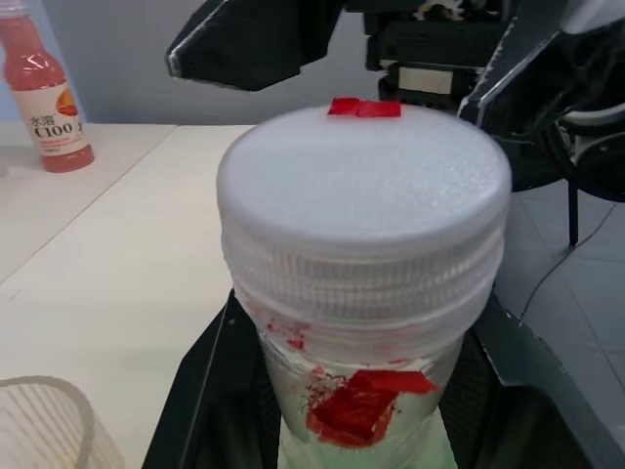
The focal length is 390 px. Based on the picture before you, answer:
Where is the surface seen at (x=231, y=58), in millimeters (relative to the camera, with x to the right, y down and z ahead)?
(-17, -41, 89)

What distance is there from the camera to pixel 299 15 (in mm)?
104

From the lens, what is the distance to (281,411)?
2.75 inches

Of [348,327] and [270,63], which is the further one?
[270,63]

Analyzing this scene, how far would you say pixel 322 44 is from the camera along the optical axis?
0.114 metres

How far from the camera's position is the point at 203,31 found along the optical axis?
0.267 ft

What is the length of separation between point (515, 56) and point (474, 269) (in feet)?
0.133

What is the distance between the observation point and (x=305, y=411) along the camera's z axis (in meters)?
0.064

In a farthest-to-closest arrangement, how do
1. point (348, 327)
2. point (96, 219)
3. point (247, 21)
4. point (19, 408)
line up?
point (96, 219) > point (19, 408) > point (247, 21) > point (348, 327)

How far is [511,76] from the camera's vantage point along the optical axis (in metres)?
0.064

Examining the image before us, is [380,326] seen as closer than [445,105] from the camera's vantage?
Yes

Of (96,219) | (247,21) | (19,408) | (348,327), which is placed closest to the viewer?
(348,327)

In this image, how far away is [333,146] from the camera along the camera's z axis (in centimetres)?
5.9

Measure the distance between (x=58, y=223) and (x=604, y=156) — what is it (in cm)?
48.5

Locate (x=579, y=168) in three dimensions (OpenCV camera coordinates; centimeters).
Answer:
(19.2, -4.6, 26.5)

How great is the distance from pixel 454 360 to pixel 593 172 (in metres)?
0.270

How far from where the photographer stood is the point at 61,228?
394mm

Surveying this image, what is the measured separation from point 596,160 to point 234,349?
11.50 inches

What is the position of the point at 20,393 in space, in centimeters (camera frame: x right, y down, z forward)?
(-10.7, 5.9, 14.3)

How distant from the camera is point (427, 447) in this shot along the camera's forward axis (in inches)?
2.94

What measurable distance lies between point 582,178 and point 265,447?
298 millimetres

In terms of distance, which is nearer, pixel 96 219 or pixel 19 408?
pixel 19 408

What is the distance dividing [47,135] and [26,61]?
0.083m
